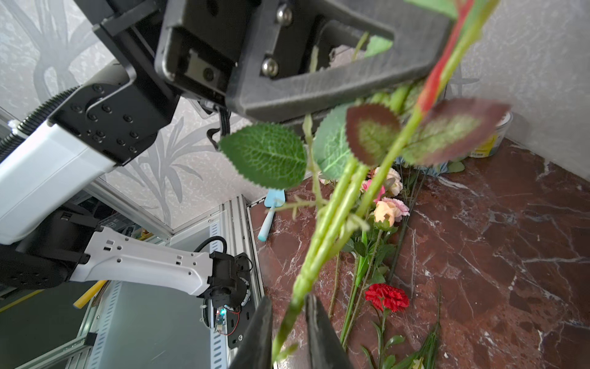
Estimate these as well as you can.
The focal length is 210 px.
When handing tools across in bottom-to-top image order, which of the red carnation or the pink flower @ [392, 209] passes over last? The pink flower.
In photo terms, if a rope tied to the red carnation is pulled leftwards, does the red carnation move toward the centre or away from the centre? Toward the centre.
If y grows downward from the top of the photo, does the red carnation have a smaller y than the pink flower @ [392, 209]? No.
